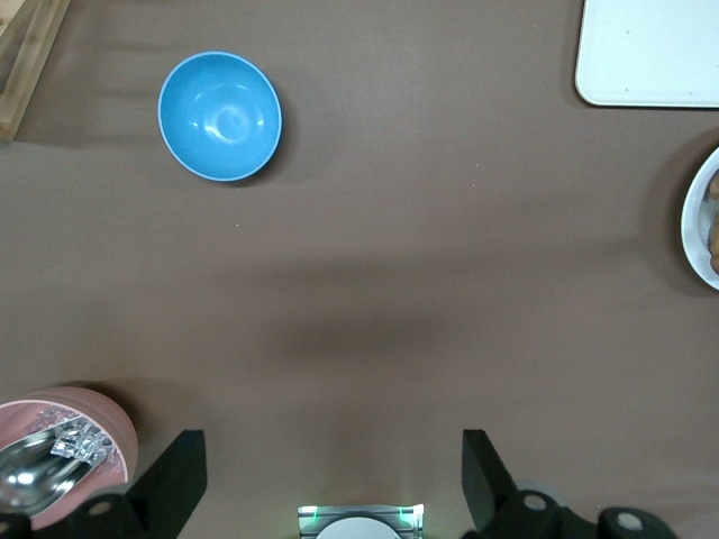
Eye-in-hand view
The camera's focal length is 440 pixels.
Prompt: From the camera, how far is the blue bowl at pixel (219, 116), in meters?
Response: 0.507 meters

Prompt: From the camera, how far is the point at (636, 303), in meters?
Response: 0.584 meters

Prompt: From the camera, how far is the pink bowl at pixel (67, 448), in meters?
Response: 0.581 meters

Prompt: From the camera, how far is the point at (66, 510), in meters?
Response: 0.580 meters

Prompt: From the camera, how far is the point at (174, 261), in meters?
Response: 0.562 meters

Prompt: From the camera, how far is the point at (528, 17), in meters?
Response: 0.495 meters

